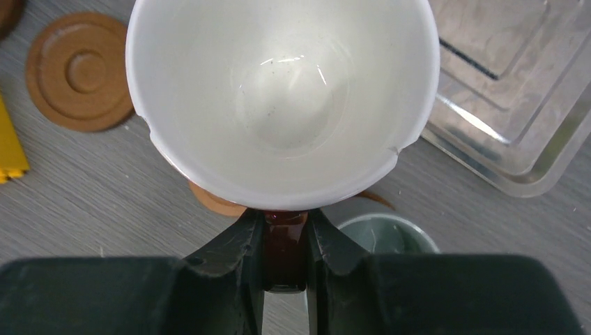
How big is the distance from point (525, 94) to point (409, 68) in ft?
0.80

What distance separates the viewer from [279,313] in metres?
0.28

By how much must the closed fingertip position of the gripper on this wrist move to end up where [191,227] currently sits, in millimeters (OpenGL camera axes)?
(-91, -35, -131)

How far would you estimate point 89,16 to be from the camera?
0.27 meters

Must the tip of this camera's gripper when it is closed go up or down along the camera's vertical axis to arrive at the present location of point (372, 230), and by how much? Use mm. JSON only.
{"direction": "down", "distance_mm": 36}

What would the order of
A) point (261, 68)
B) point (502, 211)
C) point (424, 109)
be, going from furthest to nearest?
point (502, 211) → point (261, 68) → point (424, 109)

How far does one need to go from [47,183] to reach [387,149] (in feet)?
1.04

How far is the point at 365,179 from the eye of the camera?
0.345ft

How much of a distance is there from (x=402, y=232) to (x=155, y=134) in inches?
8.61

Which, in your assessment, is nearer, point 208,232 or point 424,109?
point 424,109

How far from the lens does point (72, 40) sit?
0.27 meters

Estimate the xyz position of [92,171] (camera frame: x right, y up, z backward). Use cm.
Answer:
(-18.8, 0.0, -28.1)

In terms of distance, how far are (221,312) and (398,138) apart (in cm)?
8.1

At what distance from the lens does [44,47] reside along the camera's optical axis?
0.27 metres

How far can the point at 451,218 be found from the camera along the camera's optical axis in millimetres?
279

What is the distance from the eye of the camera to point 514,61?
11.01 inches

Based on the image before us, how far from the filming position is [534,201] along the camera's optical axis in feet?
0.91

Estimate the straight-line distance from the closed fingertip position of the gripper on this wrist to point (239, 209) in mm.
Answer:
132

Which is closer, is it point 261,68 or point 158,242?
point 261,68

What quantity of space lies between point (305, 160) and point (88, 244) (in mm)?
257

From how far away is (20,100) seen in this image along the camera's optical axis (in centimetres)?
28.2

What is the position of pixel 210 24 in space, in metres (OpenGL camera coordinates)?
(-0.033, 0.060, -0.124)

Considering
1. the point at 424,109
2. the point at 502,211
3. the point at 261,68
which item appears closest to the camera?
the point at 424,109

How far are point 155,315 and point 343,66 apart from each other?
0.421 ft

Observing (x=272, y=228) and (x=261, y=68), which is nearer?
(x=272, y=228)

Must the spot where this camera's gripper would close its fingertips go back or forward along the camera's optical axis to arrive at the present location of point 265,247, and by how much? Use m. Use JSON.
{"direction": "back", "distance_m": 0.036}

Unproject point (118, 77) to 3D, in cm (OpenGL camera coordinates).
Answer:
(-15.9, 8.5, -27.4)
